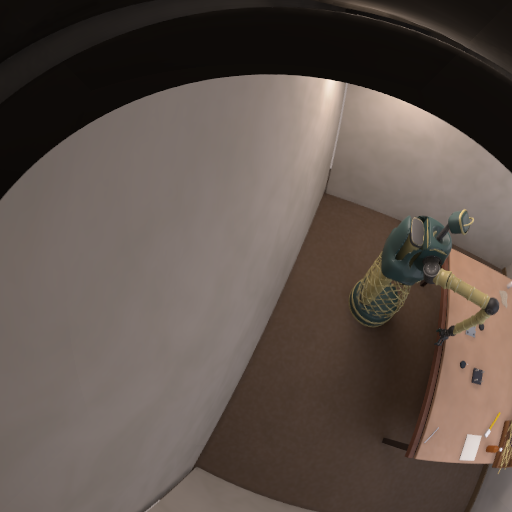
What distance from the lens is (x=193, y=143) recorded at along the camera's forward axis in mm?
416

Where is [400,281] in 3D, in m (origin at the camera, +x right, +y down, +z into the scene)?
(1.144, 0.202, 1.697)

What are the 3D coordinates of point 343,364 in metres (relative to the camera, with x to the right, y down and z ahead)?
(0.912, 1.130, 2.264)

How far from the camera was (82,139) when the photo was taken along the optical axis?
0.695ft

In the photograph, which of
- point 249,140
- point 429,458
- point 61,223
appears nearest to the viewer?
point 61,223

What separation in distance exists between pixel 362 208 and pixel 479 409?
3010 mm

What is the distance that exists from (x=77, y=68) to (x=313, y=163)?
1903 millimetres

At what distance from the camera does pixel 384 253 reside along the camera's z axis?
1757 millimetres

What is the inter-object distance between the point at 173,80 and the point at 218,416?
8.004ft

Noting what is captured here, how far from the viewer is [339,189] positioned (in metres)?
3.35

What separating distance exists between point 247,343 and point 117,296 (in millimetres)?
1591

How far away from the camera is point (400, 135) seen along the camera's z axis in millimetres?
2233

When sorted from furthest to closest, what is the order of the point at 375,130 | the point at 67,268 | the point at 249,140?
the point at 375,130
the point at 249,140
the point at 67,268

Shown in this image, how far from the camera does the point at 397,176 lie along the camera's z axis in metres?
2.69

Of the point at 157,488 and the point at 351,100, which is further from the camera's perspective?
the point at 351,100

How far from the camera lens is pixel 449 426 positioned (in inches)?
46.76

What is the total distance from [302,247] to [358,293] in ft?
3.08

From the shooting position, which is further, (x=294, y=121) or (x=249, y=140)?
(x=294, y=121)

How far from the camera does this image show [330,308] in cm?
259.9

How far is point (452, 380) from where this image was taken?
4.564 ft

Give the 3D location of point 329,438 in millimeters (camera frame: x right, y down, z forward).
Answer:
(725, 1800, 1865)

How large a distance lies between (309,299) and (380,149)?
6.606 ft

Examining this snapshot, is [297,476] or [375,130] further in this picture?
[375,130]
